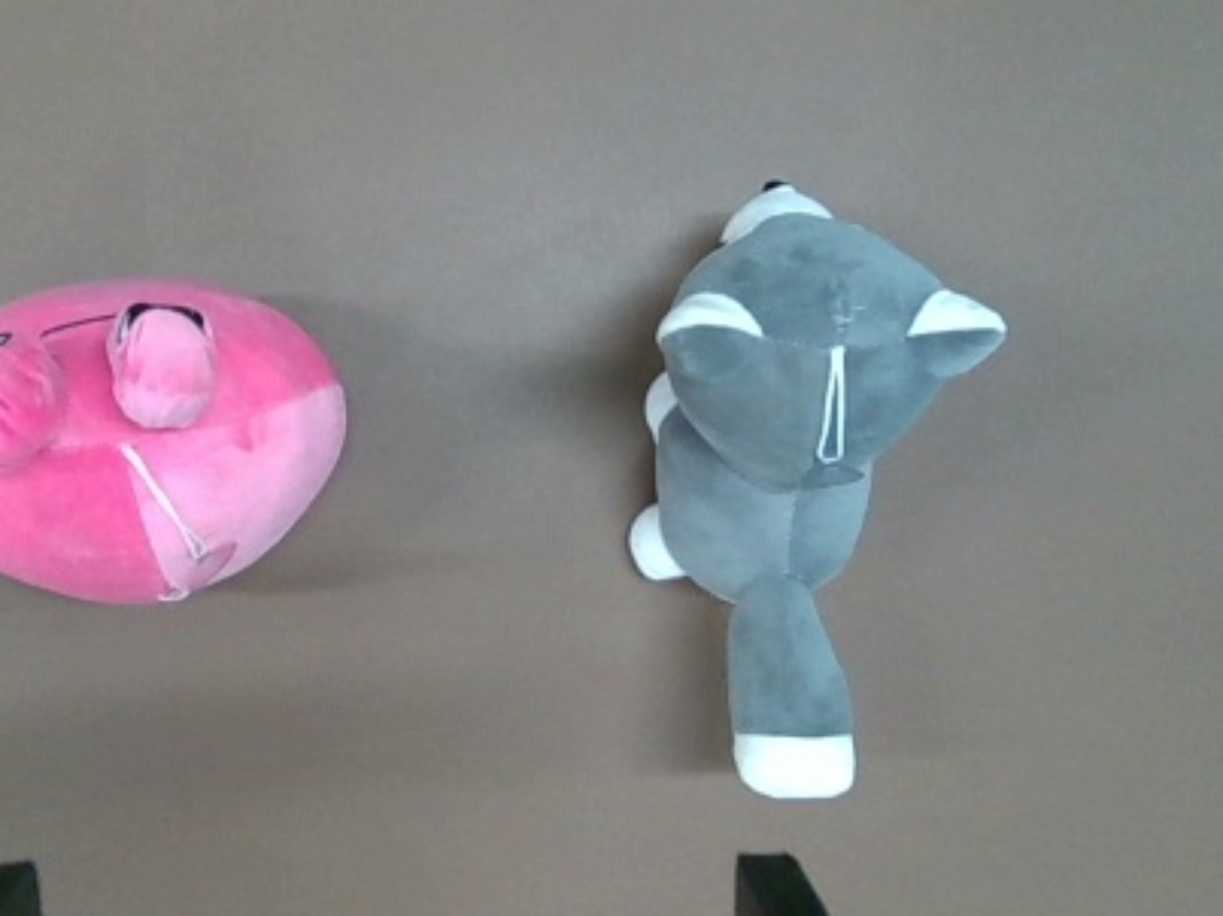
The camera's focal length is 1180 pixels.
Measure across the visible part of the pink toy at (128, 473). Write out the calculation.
Actual size ≈ 13.9 cm
Opposite edges: (128, 280), (128, 602)
Apparent size = 602 - 280 = 322 px
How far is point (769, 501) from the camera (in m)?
0.521
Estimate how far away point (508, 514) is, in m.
0.619
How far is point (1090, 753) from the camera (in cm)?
63.3
